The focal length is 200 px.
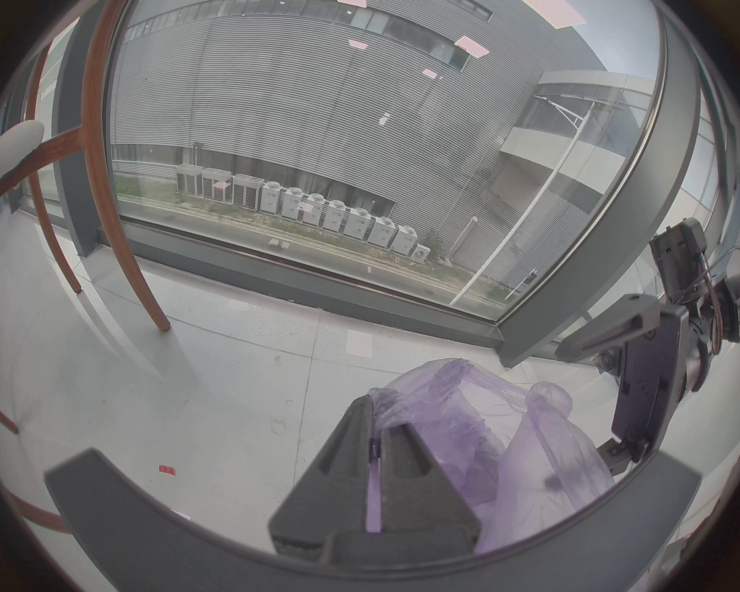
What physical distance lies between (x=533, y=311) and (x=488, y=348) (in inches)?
7.92

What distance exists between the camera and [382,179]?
394 mm

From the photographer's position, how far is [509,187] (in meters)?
0.39

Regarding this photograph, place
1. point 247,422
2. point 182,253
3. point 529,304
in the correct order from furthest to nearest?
point 529,304 > point 182,253 > point 247,422

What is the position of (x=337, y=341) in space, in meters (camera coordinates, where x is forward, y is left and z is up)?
(0.466, 0.075, -0.106)

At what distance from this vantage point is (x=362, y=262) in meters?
0.51

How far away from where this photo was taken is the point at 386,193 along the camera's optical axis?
0.41m

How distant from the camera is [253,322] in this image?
0.41 metres

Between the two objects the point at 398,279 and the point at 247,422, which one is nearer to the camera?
the point at 247,422

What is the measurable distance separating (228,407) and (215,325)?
176mm

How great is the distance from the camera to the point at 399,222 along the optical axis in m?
0.45

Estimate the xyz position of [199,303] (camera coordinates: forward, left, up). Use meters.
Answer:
(0.378, 0.386, -0.017)

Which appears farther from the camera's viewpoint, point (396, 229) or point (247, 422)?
point (396, 229)

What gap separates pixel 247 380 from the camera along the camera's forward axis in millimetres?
329

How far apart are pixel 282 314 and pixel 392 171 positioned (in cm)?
40.1

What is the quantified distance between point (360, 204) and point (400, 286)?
248 mm

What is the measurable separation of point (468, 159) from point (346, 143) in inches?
10.31

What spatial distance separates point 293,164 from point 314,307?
0.34 meters

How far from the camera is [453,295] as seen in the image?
587 millimetres

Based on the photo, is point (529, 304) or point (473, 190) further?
point (529, 304)

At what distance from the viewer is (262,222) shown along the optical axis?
1.425ft

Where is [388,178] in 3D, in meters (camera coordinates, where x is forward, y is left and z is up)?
(0.393, -0.039, 0.247)

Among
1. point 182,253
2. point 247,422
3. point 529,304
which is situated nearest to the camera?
point 247,422
